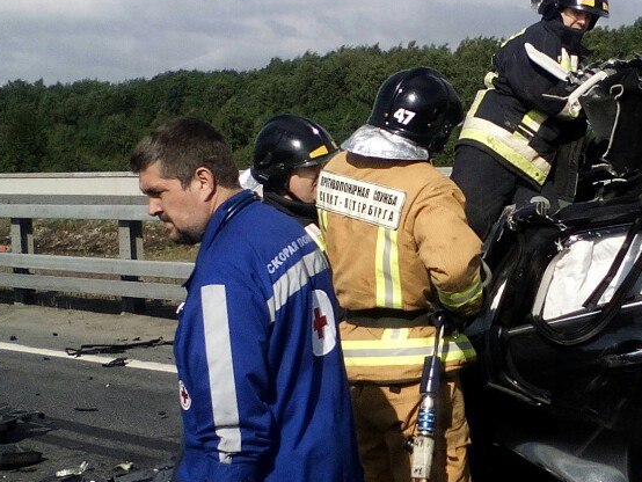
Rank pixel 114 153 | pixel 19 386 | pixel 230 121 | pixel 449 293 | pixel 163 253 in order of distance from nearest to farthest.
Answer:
pixel 449 293 → pixel 19 386 → pixel 163 253 → pixel 230 121 → pixel 114 153

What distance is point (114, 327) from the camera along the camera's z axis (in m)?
11.2

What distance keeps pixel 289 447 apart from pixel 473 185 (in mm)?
3271

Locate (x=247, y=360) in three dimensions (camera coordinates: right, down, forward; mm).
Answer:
(-167, 279, 2800)

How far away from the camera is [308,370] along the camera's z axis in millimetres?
2946

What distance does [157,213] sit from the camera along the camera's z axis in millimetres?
3340

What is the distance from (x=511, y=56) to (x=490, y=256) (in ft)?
5.91

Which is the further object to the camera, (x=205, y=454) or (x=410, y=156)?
(x=410, y=156)

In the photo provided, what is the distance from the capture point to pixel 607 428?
3.92 m

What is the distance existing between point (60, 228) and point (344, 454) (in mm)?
19818

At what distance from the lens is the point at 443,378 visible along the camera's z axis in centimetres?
400

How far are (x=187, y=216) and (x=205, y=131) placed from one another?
26 centimetres

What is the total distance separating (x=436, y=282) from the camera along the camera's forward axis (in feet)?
12.8

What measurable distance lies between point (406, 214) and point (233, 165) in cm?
89

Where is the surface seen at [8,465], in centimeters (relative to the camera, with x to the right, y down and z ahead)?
(-172, 125, 690)

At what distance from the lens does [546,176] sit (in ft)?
19.3

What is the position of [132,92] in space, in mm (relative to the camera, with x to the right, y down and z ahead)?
(-6200, -4986, 39990)

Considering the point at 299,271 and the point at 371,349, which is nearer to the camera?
the point at 299,271

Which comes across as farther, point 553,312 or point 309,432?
point 553,312

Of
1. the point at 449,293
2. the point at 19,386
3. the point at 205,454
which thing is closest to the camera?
the point at 205,454

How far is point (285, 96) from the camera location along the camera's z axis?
28035mm

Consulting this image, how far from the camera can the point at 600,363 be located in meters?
3.95

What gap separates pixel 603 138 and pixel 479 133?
1.24 m
